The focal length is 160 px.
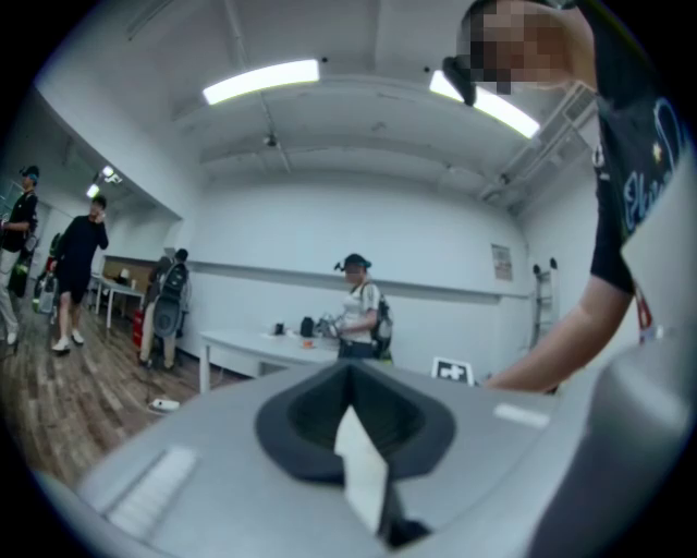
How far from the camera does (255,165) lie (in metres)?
2.098

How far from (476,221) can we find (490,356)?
6.601ft

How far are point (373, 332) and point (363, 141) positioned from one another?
90.27 inches

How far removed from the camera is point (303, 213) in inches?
81.22

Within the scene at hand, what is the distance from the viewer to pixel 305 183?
2.165m

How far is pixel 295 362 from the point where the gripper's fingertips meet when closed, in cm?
95.8

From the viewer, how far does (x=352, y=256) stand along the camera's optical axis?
1352mm

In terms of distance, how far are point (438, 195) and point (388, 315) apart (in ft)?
6.723

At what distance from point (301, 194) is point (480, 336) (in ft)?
10.463

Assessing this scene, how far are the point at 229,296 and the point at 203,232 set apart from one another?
3.860 ft

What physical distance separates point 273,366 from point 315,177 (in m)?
2.645

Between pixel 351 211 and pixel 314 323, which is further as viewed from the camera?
pixel 351 211

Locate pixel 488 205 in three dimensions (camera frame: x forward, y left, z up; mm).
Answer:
(2169, -2362, 1252)

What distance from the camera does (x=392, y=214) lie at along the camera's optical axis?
2061 millimetres

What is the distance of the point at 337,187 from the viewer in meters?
2.144

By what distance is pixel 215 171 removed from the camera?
2.125 metres

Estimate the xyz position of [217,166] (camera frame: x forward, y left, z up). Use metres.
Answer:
(2.022, 2.256, 1.927)

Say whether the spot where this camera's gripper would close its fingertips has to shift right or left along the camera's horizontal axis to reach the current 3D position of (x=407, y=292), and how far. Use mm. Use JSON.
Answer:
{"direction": "right", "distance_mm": 704}

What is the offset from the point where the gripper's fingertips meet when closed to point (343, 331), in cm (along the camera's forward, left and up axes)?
(102.3, 5.0, -32.3)

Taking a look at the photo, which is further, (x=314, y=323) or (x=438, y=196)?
(x=438, y=196)

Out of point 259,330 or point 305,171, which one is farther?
point 305,171

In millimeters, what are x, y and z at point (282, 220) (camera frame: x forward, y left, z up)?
(2042, 894, 778)

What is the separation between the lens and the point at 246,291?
194.8 centimetres

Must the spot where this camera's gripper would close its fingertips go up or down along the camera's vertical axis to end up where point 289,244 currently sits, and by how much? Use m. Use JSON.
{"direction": "up", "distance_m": 0.484}

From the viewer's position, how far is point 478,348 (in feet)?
5.939
